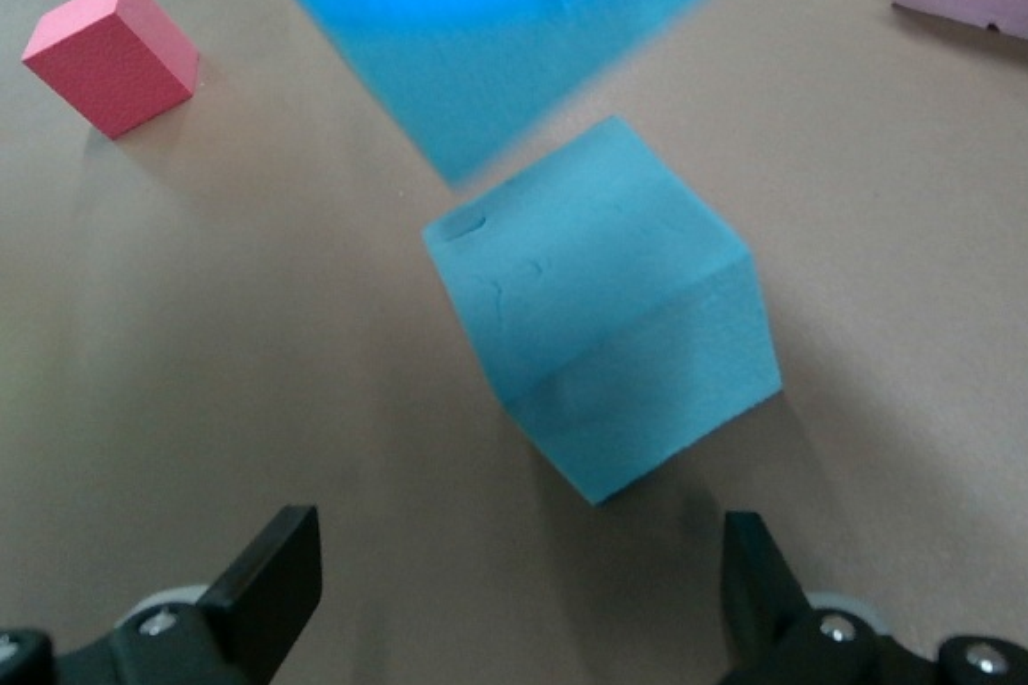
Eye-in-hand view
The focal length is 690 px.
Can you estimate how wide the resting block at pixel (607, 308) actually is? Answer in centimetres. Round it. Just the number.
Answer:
6
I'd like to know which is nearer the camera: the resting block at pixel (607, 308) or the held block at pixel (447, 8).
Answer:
held block
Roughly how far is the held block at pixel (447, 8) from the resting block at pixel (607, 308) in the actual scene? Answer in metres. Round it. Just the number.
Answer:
0.06
